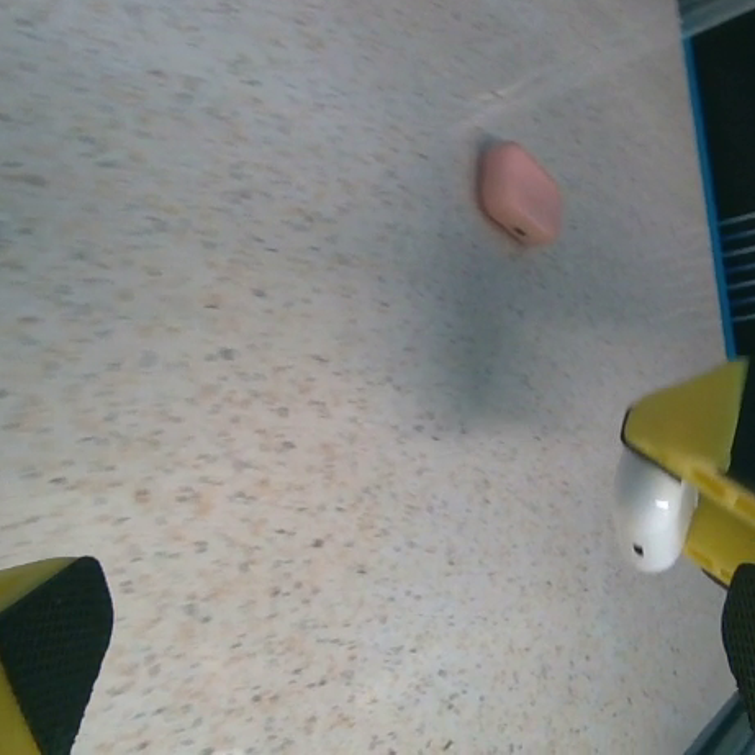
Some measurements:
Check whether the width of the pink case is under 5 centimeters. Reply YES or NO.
NO

